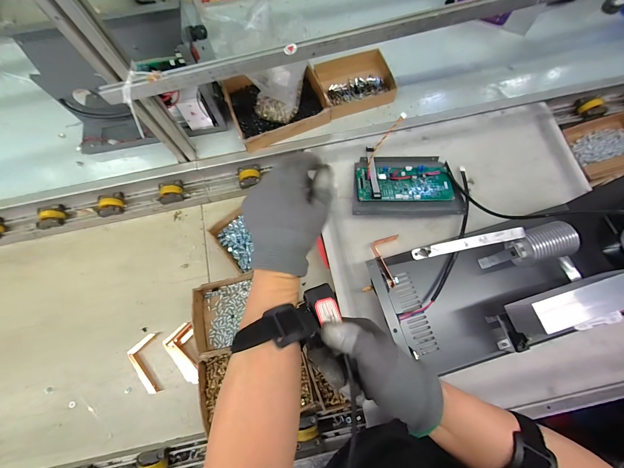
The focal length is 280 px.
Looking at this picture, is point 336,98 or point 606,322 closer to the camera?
point 606,322

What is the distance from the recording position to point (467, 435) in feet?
0.829

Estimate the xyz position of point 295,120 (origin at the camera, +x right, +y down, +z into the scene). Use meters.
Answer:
(-0.040, -0.270, 0.666)

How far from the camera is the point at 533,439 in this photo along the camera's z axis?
0.251m

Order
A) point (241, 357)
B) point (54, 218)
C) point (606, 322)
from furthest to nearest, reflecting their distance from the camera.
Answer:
point (54, 218) > point (606, 322) > point (241, 357)

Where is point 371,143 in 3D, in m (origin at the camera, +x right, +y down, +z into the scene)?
(0.142, -0.215, 0.661)

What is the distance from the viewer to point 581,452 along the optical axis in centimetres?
25.4

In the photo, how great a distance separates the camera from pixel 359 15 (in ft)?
2.639

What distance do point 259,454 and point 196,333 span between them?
1.384ft

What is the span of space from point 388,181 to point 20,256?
0.924 meters

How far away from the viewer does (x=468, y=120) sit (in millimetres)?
691

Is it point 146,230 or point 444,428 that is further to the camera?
point 146,230

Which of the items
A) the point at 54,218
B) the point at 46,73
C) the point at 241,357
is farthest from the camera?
the point at 54,218

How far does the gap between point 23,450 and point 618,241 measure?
124.7 cm

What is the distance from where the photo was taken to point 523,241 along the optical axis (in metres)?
0.488

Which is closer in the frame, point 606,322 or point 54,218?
point 606,322

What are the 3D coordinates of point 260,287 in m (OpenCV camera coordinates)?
(-0.052, 0.054, 0.283)

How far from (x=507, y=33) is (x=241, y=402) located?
104.2 centimetres

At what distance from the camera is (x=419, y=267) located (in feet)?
1.871

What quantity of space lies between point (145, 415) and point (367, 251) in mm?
583

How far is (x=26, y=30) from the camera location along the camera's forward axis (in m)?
0.495

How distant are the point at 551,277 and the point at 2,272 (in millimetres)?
1257

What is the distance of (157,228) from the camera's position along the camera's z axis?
71.5 cm
